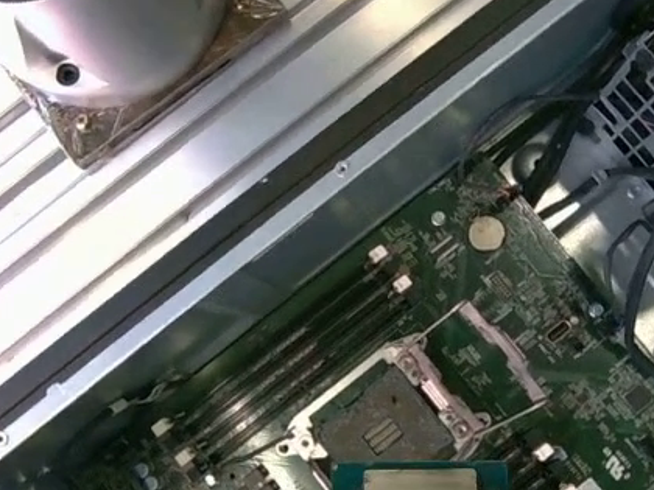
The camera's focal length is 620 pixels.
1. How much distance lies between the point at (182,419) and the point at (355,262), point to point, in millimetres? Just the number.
127
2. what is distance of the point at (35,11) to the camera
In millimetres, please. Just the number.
320
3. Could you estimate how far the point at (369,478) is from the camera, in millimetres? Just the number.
151
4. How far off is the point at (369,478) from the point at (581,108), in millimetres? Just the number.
272
